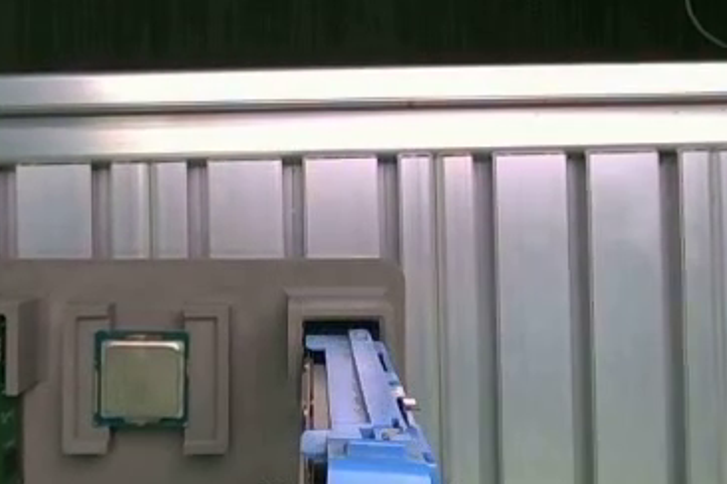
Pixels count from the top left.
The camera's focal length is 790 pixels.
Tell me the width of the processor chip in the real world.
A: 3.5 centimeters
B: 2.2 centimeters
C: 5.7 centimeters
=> A
